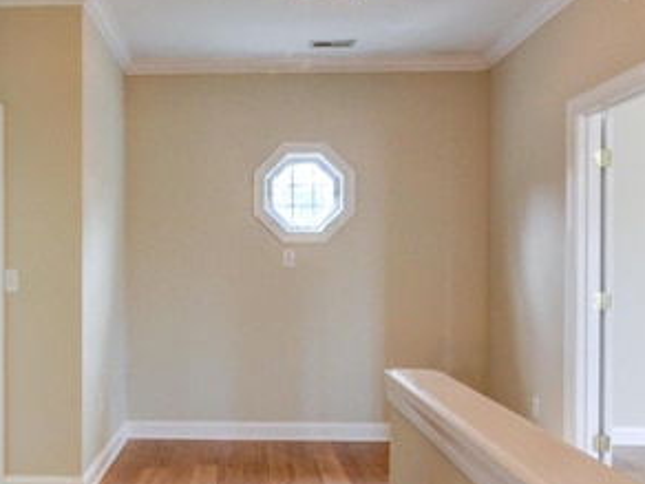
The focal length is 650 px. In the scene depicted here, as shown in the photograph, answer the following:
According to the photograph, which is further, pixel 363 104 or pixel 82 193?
pixel 363 104

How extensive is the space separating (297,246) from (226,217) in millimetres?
530

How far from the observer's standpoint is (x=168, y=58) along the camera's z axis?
436cm

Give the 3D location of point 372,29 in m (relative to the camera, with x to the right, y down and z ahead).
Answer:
(0.25, -1.24, 4.10)

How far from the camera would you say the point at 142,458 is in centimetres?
390

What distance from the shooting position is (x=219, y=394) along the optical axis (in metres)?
4.48

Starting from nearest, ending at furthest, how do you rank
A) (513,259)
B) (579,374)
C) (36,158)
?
1. (36,158)
2. (579,374)
3. (513,259)

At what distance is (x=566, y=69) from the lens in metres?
3.75

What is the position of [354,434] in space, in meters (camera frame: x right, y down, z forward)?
(0.19, 1.34, 4.62)

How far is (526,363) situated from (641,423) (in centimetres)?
138

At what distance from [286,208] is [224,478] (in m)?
1.90

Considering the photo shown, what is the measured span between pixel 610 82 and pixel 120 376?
3132 millimetres

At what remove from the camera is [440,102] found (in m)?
4.80

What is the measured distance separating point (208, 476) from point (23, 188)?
1939mm

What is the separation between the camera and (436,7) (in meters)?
3.84

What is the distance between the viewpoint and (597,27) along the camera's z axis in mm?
3450

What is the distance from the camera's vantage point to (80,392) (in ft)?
10.2

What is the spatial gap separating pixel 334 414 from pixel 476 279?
1.33m

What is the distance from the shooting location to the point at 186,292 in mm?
4445

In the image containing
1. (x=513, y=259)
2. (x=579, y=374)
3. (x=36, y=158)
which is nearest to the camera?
(x=36, y=158)

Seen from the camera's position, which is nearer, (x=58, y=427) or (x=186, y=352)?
(x=58, y=427)

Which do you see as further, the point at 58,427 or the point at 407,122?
the point at 407,122

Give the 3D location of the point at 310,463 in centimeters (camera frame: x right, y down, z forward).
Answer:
(-9, 138, 408)
